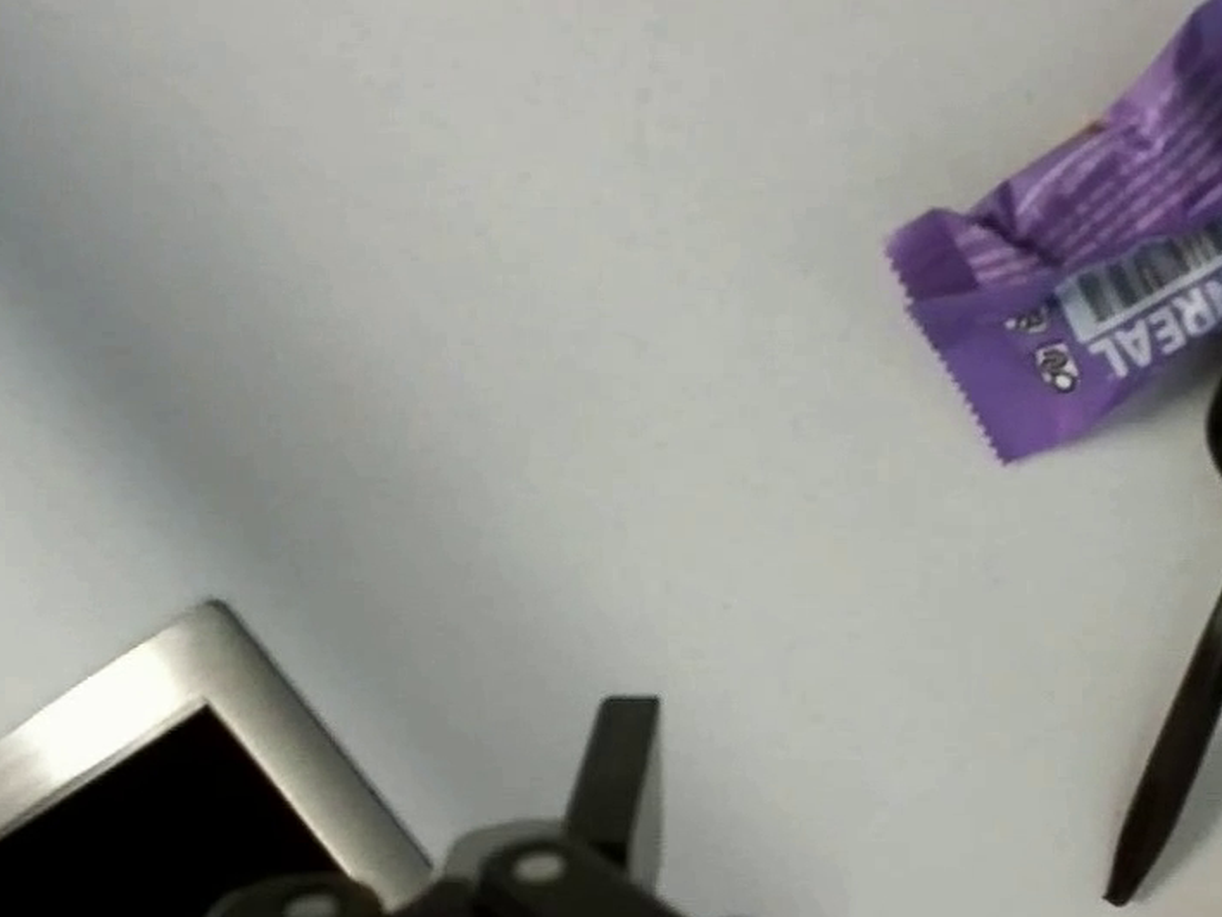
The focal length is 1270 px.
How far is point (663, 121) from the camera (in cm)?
22.0
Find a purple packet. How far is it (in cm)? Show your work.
Pixel: (1107, 259)
Edge pixels: (1065, 143), (1209, 337)
Apparent size = √((1209 − 1065)² + (337 − 143)²) = 242 px
Real size ≈ 4.0 cm
Depth = focal length × real size ÷ apparent size = 1270 × 4.0 ÷ 242 = 21.0 cm
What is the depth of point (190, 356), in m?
0.246
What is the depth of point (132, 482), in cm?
25.8
